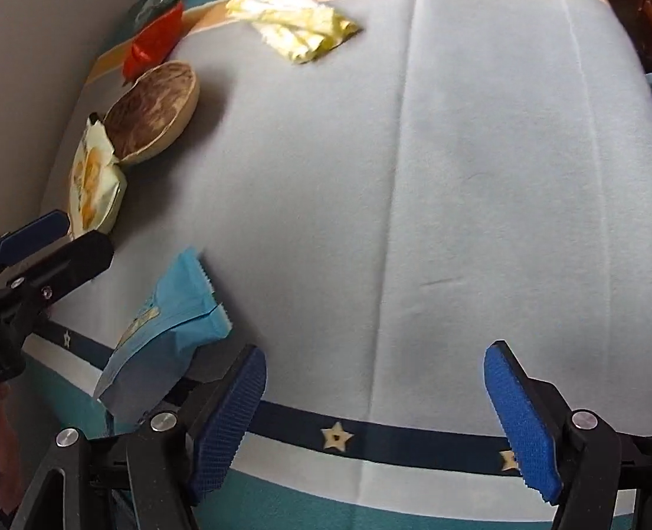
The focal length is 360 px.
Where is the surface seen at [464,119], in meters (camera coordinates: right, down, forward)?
(0.077, -0.083, 0.184)

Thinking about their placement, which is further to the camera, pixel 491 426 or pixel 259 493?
pixel 259 493

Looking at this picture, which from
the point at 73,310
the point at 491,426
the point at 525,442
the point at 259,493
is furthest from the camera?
the point at 73,310

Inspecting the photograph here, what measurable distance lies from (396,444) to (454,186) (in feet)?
0.45

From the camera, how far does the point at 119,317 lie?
247mm

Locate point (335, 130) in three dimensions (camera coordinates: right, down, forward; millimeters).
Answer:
(4, -82, 213)

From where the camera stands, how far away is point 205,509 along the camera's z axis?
189 millimetres

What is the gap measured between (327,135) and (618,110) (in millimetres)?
183

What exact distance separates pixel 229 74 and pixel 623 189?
294 mm

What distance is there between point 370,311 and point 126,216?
21.8 cm

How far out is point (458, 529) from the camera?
0.455 ft

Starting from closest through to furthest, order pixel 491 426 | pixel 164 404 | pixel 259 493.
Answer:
pixel 491 426
pixel 259 493
pixel 164 404

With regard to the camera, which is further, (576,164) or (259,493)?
(259,493)

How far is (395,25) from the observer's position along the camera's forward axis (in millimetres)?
218

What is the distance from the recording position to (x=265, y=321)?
0.20 m

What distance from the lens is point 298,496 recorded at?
171 mm

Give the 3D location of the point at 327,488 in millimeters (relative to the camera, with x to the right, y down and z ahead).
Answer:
(-3, 118, 167)

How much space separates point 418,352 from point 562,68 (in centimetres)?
19.4

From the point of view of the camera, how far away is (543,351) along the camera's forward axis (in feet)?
0.48

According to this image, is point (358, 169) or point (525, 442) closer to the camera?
point (525, 442)

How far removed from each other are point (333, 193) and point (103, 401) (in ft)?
0.64

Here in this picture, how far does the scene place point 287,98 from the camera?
0.23 meters

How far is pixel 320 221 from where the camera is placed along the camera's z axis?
7.94 inches
